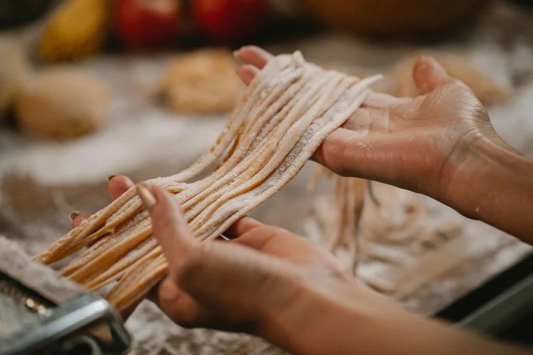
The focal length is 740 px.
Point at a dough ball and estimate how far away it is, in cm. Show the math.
Position in the image: (453, 70)
Edges: (391, 70), (508, 89)
Apparent size = √((508 - 391)² + (89 - 70)²) = 119 px
Actual size ≈ 11.2 cm
Depth = focal length · actual size / apparent size = 740 · 11.2 / 119 = 69.6 cm
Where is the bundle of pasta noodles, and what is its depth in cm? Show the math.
Position in the image: (231, 185)
Edges: (78, 283), (378, 76)
Apparent size = √((378 - 78)² + (283 - 76)²) = 364 px
Actual size ≈ 21.7 cm
Depth = focal length · actual size / apparent size = 740 · 21.7 / 364 = 44.1 cm
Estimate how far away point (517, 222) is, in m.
0.40
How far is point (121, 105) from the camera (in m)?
0.77
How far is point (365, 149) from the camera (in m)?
0.45
